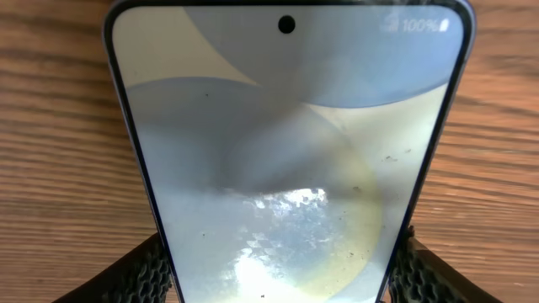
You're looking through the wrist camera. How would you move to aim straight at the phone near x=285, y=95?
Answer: Right by 0.4cm and up by 5.6cm
